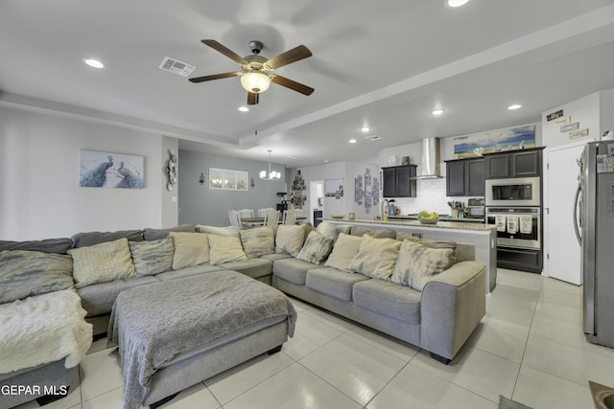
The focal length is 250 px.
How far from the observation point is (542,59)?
2332 millimetres

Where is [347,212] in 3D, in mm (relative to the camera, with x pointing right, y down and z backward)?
(1480, 279, -9055)

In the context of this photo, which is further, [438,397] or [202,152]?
[202,152]

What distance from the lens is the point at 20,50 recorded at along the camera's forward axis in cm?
252

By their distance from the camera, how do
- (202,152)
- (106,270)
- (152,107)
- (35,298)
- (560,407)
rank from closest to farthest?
(560,407), (35,298), (106,270), (152,107), (202,152)

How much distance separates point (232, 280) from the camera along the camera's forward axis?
93.0 inches

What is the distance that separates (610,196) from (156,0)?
4003 millimetres

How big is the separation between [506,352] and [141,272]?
3548mm

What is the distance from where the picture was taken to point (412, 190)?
243 inches

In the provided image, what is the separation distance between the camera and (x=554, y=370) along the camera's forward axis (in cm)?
185

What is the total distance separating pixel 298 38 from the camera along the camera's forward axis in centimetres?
230

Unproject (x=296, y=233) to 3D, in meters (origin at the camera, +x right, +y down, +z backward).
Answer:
(-0.15, 0.43, -3.71)

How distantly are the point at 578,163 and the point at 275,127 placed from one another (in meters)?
4.76

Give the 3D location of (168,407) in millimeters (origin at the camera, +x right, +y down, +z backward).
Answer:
(-853, 1251, -1535)

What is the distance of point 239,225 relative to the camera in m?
6.46

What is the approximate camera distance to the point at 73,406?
60.5 inches

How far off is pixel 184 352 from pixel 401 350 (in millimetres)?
1696

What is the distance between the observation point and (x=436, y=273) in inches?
88.4

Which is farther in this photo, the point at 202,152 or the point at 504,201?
the point at 202,152

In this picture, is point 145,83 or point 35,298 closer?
point 35,298

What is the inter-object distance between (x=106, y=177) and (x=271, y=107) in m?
3.33

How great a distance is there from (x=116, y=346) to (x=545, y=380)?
3352mm

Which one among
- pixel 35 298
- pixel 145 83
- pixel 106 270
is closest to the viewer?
pixel 35 298
